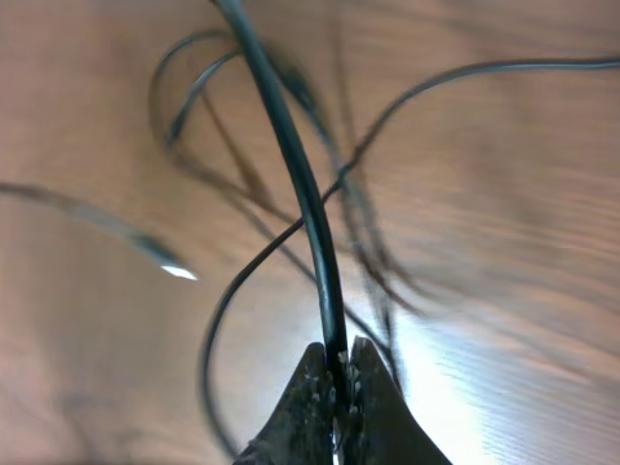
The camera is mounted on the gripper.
(1) Along the viewing direction, how far away is the surface at column 371, row 243?
Solution: 311 mm
(2) Along the viewing direction, how far away is the surface at column 300, row 85?
Solution: 330 mm
(3) Along the viewing direction, how far away is the surface at column 585, row 171?
Solution: 246 mm
(4) Along the viewing direction, how far away is the surface at column 29, row 296?
Solution: 500 mm
(5) Along the viewing direction, how far away is the surface at column 482, row 434?
Solution: 281 mm
